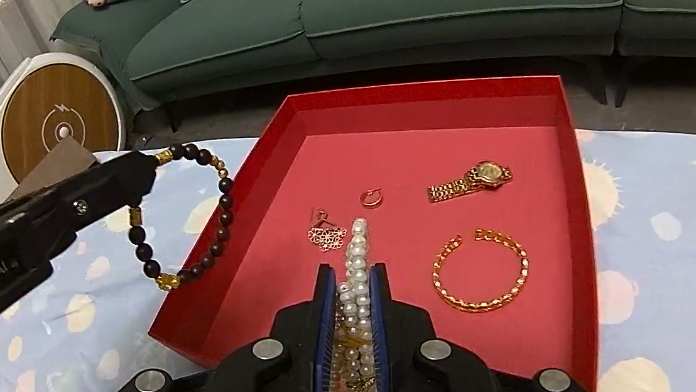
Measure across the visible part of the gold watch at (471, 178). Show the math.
Real size ≈ 6.2 cm
Opposite edges: (428, 188), (510, 170)
Apparent size = √((510 − 428)² + (188 − 170)²) = 84 px
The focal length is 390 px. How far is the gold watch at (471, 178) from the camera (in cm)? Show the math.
Depth = focal length × real size ÷ apparent size = 390 × 6.2 ÷ 84 = 28.8 cm
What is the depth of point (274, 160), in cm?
33.1
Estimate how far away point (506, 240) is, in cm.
23.1
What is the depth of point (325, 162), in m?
0.344
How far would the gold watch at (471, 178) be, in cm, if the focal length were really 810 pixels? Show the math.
Depth = focal length × real size ÷ apparent size = 810 × 6.2 ÷ 84 = 59.8 cm
